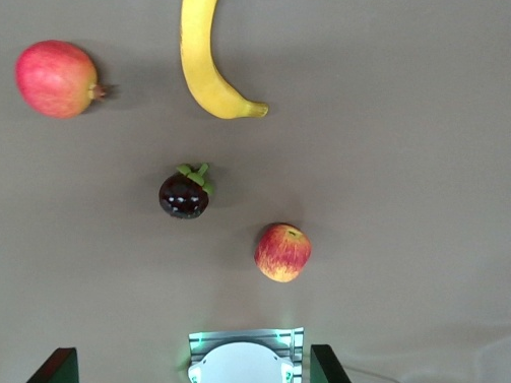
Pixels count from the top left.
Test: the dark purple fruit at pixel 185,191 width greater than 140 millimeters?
no
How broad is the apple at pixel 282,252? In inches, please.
2.5 inches
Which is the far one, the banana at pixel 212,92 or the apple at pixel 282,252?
the apple
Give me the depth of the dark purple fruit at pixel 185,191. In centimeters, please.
46.7 centimeters
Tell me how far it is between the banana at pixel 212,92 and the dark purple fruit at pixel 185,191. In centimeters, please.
11.8 centimeters
